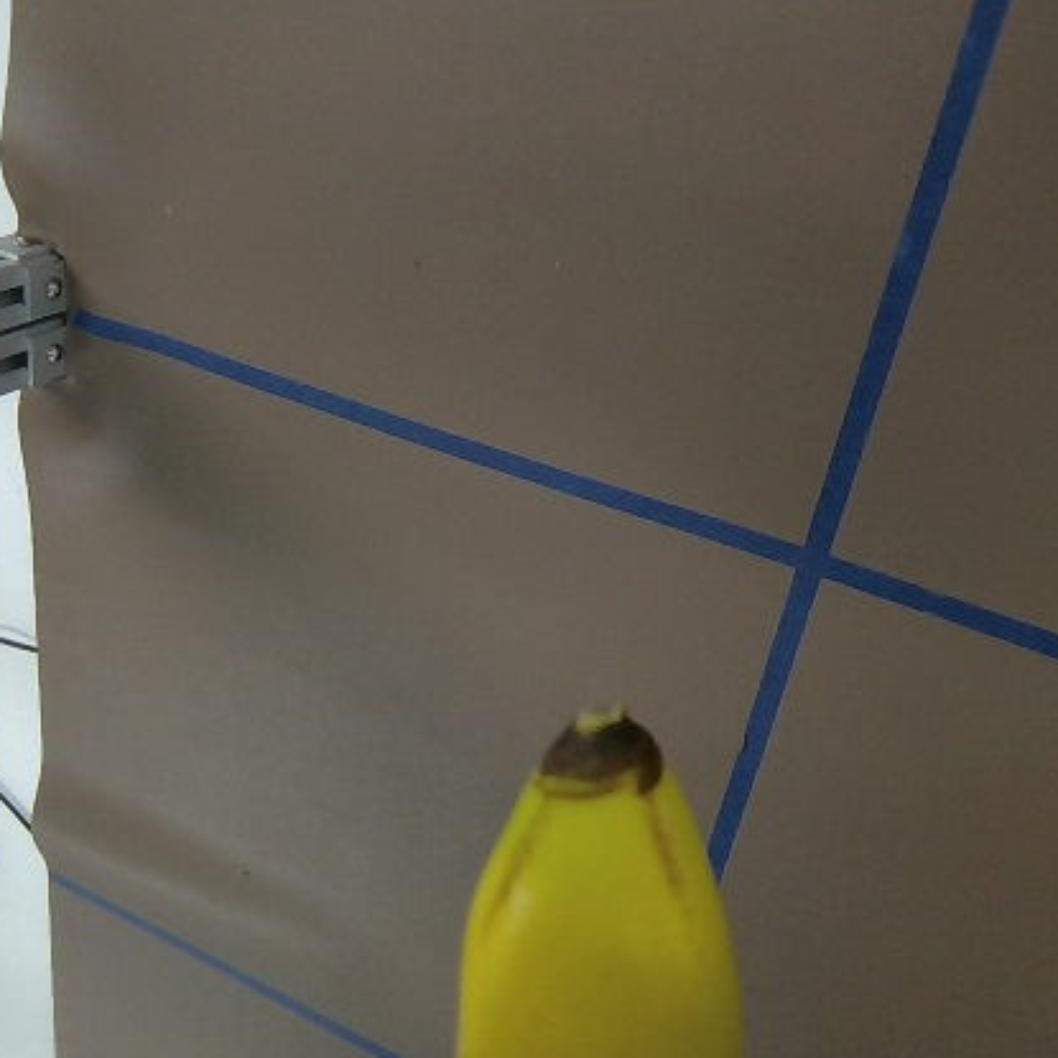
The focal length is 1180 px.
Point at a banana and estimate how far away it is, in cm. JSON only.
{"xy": [600, 972], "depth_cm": 14.3}
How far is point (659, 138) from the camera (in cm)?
42.3
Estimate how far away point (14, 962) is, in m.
1.043
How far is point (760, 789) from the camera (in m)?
0.509
